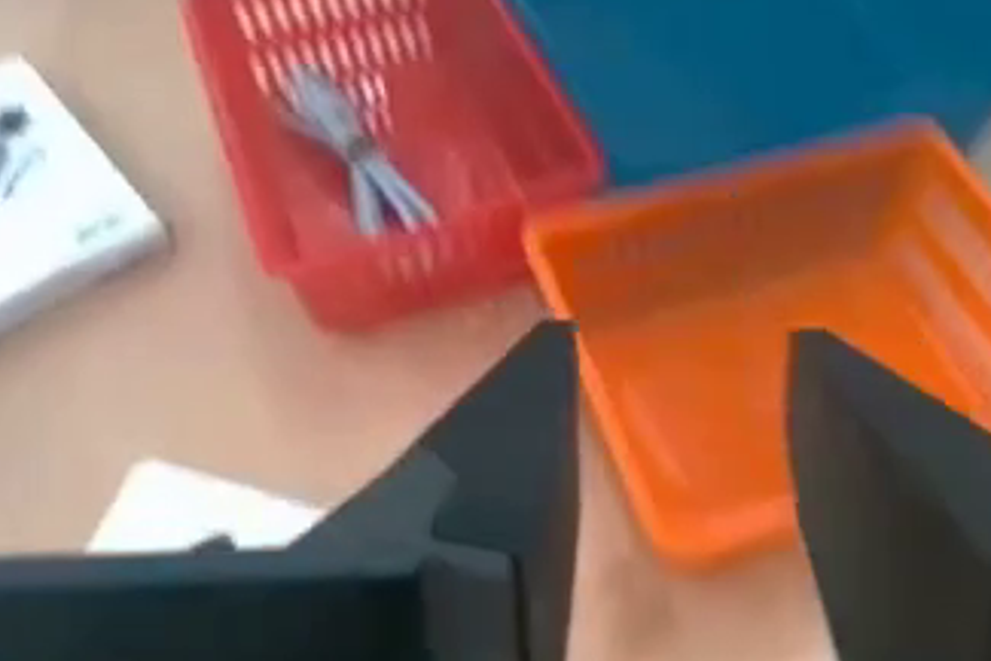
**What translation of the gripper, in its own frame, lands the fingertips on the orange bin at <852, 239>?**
right by 8.2 centimeters / down by 7.9 centimeters / forward by 24.8 centimeters

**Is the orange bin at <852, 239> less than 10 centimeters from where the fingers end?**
nope

